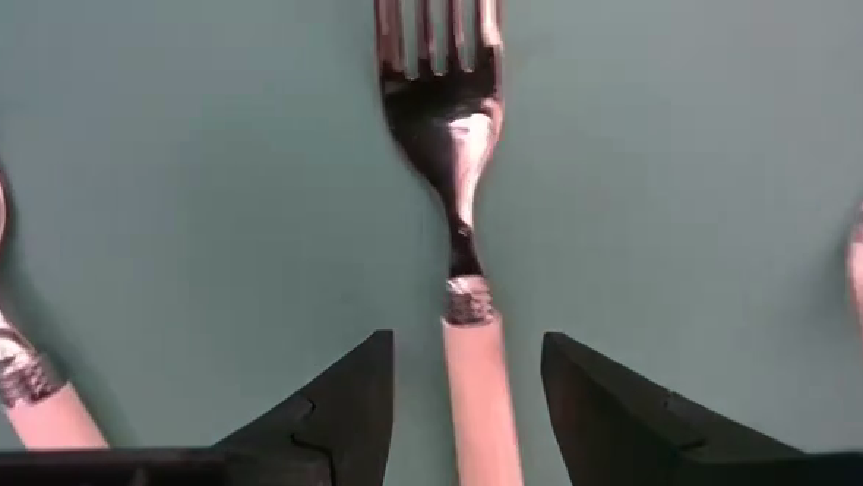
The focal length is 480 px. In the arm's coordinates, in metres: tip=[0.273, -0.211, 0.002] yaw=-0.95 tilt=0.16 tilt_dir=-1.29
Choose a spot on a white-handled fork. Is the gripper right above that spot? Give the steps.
White-handled fork: at (470, 294)
Where the gripper would land: (470, 350)
Offset right in the image ≈ 0.001 m
Offset up in the image ≈ 0.013 m
Image right, in the arm's axes = (cos(yaw), sin(yaw)) = (cos(-0.95), sin(-0.95)) = (0.582, -0.813)
Image up, in the arm's axes = (-sin(yaw), cos(yaw)) = (0.813, 0.582)
Move = offset right × image right + offset up × image up = 0.001 × (0.582, -0.813) + 0.013 × (0.813, 0.582) = (0.011, 0.007) m
New position = tip + move = (0.273, -0.211) + (0.011, 0.007) = (0.284, -0.204) m
Length of the move = √(0.011² + 0.007²) = 0.013 m
Lined up (within 0.02 m)? 0.013 < 0.02, so yes
